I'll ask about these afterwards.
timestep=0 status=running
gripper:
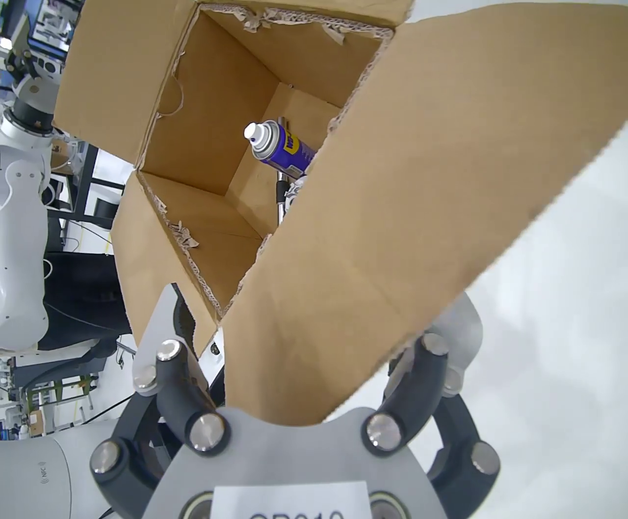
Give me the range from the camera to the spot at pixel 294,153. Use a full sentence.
The estimated depth of the spot at pixel 294,153 from the camera is 10.9 inches.
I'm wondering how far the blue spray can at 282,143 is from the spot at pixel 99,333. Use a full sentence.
The blue spray can at 282,143 lies at a distance from the spot at pixel 99,333 of about 39.2 inches.
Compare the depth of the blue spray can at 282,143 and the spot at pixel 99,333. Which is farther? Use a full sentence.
In terms of distance to the camera, between the blue spray can at 282,143 and the spot at pixel 99,333 the larger belongs to the spot at pixel 99,333.
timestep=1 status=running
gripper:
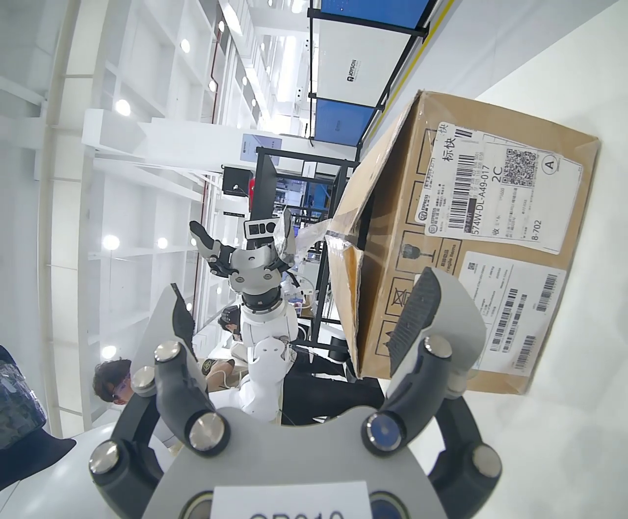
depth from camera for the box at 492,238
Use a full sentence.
Judging by eye, the box at 492,238 is 7.2 inches from the camera.
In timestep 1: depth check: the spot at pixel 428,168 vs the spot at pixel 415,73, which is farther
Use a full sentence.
Of the spot at pixel 428,168 and the spot at pixel 415,73, the one sitting further away is the spot at pixel 415,73.
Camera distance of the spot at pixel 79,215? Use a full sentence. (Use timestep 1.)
Seen from the camera, the spot at pixel 79,215 lies at a depth of 120.7 inches.
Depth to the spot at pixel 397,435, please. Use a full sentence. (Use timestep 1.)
The spot at pixel 397,435 is at a depth of 2.3 inches.
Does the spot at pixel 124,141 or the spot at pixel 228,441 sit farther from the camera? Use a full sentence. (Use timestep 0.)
Between the spot at pixel 228,441 and the spot at pixel 124,141, the one that lies farther from the camera is the spot at pixel 124,141.
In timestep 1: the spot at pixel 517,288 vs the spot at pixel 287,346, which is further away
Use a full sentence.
From the camera's viewpoint, the farther of the spot at pixel 517,288 and the spot at pixel 287,346 is the spot at pixel 287,346.
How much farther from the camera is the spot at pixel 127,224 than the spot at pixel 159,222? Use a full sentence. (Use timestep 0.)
Depth-wise, the spot at pixel 127,224 exceeds the spot at pixel 159,222 by 2.5 inches.
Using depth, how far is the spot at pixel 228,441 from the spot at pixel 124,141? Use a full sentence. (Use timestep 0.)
Measured point to point, the spot at pixel 228,441 and the spot at pixel 124,141 are 16.5 inches apart.
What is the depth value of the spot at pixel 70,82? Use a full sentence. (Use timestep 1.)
Seen from the camera, the spot at pixel 70,82 lies at a depth of 107.1 inches.
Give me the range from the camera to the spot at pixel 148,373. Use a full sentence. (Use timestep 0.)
The camera's distance to the spot at pixel 148,373 comes out to 3.0 inches.
